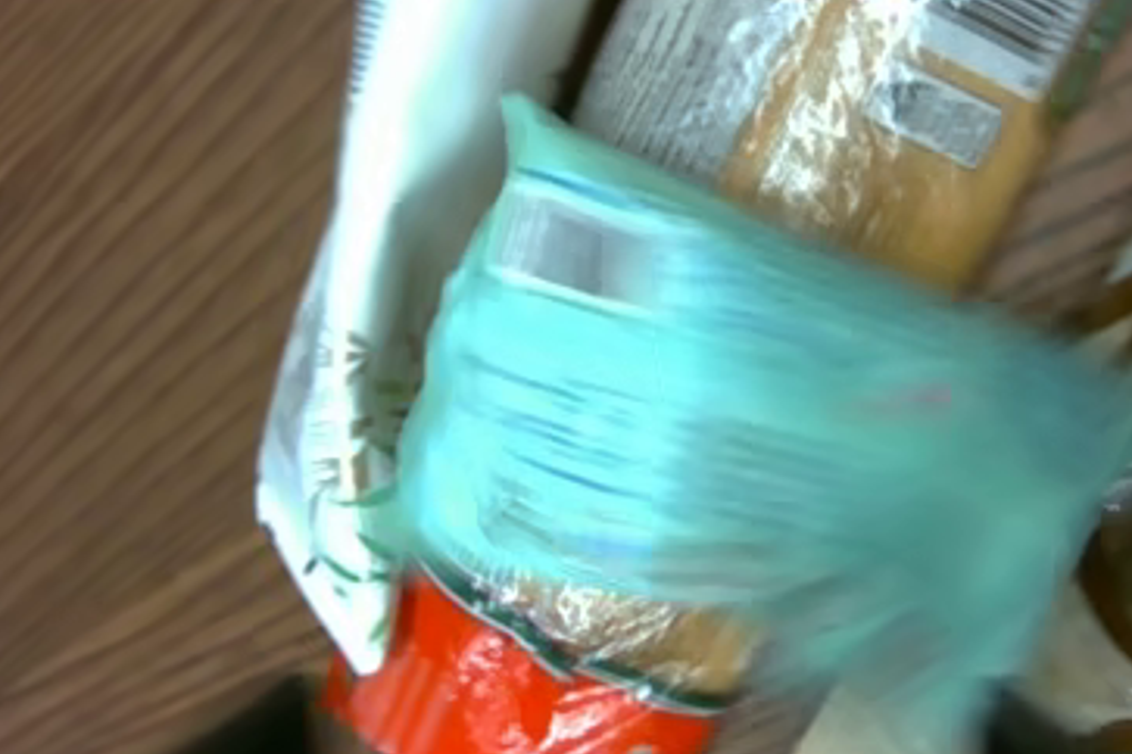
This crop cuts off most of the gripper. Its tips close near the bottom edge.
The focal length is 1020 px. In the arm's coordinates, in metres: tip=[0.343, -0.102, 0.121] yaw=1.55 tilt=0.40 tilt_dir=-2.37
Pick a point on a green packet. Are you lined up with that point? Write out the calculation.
Green packet: at (725, 428)
Spot straight below the gripper: (777, 503)
Offset right in the picture ≈ -0.008 m
Offset up in the picture ≈ 0.013 m
Picture right, in the arm's axes = (cos(yaw), sin(yaw)) = (cos(1.55), sin(1.55)) = (0.021, 1.000)
Picture up, in the arm's axes = (-sin(yaw), cos(yaw)) = (-1.000, 0.021)
Move = offset right × picture right + offset up × picture up = -0.008 × (0.021, 1.000) + 0.013 × (-1.000, 0.021) = (-0.013, -0.008) m
New position = tip + move = (0.343, -0.102) + (-0.013, -0.008) = (0.330, -0.110) m
Distance to move = √((-0.013)² + (-0.008)²) = 0.015 m
Lined up (within 0.02 m)? 0.015 < 0.02, so yes
